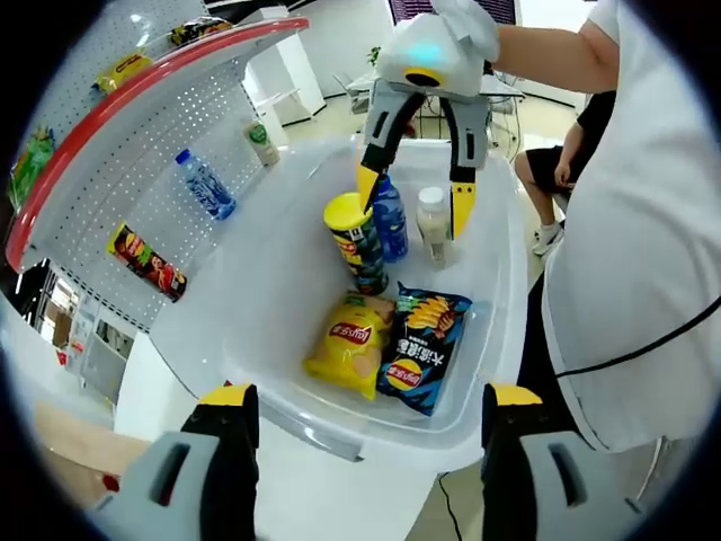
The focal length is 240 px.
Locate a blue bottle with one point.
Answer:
(390, 216)

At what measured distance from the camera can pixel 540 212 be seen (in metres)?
1.034

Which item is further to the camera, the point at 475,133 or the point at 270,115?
the point at 270,115

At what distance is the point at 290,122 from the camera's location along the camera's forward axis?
354.9 cm

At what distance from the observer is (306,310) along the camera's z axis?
1.181 ft

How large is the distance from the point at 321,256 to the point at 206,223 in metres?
0.393

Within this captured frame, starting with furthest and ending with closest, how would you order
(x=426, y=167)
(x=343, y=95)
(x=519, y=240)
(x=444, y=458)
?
1. (x=343, y=95)
2. (x=426, y=167)
3. (x=519, y=240)
4. (x=444, y=458)

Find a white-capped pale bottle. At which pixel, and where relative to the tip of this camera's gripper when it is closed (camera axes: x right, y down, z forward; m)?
[432,223], offset (0.103, -0.130, 0.240)

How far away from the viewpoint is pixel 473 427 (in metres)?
0.141

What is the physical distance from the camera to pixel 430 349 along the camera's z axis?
0.340 meters

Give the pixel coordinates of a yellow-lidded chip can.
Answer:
(355, 241)

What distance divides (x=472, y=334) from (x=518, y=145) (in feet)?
8.094

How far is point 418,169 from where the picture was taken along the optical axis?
1.237ft

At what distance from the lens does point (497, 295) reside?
22.1 centimetres

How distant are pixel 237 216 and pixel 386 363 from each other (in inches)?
18.16

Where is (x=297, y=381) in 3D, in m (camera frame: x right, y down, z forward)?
(-0.101, 0.154, 0.305)

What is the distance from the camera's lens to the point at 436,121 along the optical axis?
7.923 ft

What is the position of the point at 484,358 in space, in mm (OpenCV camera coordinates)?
(113, 83, 201)

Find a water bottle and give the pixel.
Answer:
(205,186)

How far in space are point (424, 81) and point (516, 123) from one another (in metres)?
3.178

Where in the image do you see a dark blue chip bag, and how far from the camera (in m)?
(415, 352), 0.335 m

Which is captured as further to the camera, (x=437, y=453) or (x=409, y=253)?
(x=409, y=253)

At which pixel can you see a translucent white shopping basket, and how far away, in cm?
(266, 295), 29.2 cm
